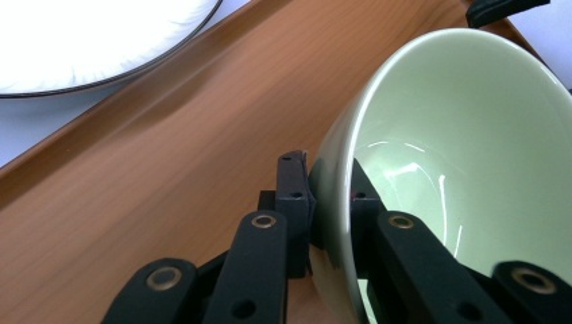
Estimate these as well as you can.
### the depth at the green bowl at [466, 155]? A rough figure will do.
Looks like 0.15 m.

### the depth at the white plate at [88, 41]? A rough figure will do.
Looks like 0.13 m.

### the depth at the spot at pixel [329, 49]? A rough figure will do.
Looks like 0.17 m.

